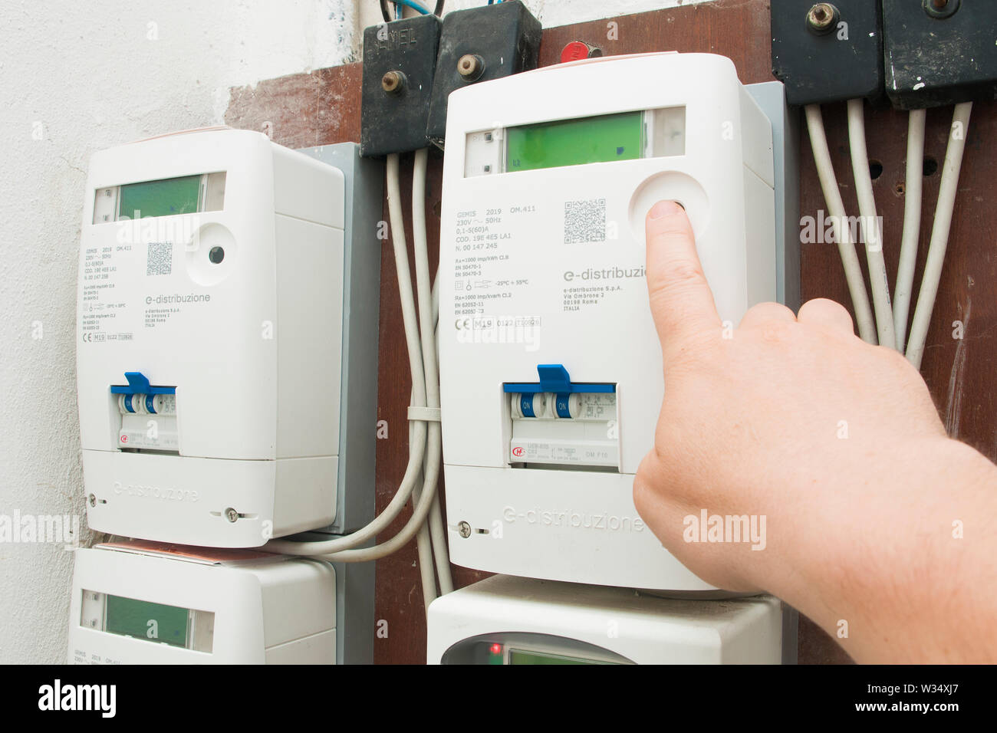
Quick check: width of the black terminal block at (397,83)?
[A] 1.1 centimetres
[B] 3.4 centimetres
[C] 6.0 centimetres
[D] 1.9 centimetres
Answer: B
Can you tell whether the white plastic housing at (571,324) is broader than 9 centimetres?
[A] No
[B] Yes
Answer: B
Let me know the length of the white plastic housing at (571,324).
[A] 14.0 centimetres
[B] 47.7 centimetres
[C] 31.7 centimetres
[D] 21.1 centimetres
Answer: D
